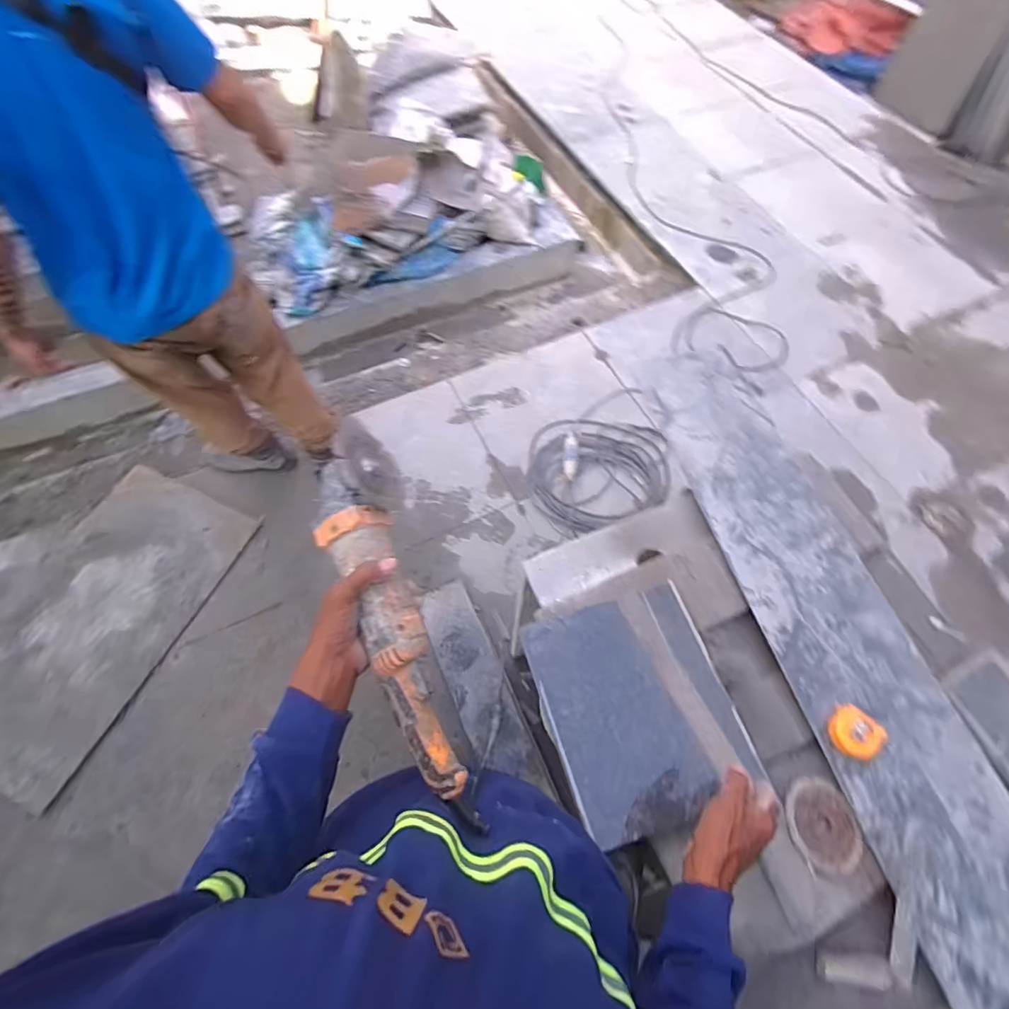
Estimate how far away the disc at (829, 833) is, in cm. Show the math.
Opposite edges: (798, 778), (847, 876)
Real size ~ 14.4 cm
Apparent size = sqrt((847 - 798)**2 + (876 - 778)**2) = 110 px
Focal length ~ 520 px
Depth = focal length * real size / apparent size = 520 * 14.4 / 110 = 68.1 cm
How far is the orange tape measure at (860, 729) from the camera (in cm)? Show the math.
Opposite edges: (830, 716), (879, 752)
Real size ~ 8.4 cm
Apparent size = sqrt((879 - 830)**2 + (752 - 716)**2) = 61 px
Depth = focal length * real size / apparent size = 520 * 8.4 / 61 = 71.6 cm
